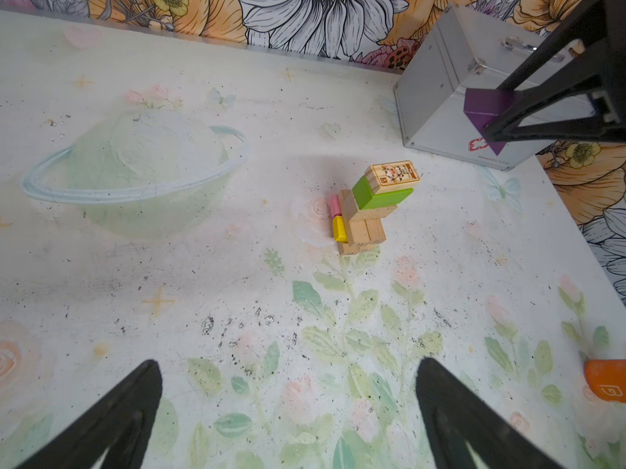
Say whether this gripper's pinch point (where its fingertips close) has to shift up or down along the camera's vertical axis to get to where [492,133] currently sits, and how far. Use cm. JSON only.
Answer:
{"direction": "up", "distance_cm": 12.5}

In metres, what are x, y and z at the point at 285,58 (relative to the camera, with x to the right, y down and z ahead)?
(-0.056, -0.323, 0.506)

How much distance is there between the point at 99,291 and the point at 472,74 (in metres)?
0.544

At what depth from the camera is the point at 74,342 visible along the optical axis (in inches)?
9.61

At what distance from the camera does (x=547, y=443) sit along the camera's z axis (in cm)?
37.9

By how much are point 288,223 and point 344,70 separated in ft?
1.203

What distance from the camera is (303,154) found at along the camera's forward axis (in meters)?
0.429

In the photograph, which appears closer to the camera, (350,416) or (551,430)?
(350,416)

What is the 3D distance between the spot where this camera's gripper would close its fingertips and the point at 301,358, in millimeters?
234

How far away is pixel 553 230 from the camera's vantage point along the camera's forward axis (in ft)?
1.842

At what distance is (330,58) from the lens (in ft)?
1.900

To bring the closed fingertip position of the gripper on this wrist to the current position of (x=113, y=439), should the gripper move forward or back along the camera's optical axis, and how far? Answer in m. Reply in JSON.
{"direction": "back", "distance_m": 0.027}

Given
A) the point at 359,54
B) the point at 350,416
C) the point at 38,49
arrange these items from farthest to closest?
the point at 359,54 → the point at 38,49 → the point at 350,416

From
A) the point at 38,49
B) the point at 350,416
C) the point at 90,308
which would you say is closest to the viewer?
the point at 90,308

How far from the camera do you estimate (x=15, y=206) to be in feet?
0.873

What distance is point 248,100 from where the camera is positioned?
0.436m

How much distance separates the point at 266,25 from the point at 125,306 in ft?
1.687

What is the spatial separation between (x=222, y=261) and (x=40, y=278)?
0.183 m

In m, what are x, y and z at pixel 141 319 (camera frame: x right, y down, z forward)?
(-0.184, 0.085, 0.270)

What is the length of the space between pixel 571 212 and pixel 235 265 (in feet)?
2.559

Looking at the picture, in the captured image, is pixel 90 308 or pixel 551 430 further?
pixel 551 430

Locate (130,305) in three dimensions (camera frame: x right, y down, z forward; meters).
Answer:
(-0.197, 0.071, 0.272)

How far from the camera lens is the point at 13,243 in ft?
0.833

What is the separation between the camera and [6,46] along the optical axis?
32.9cm

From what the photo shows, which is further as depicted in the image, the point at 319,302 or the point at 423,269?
the point at 423,269

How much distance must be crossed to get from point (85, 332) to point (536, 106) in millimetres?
424

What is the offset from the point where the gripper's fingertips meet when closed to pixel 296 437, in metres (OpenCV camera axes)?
(-0.010, 0.150, 0.187)
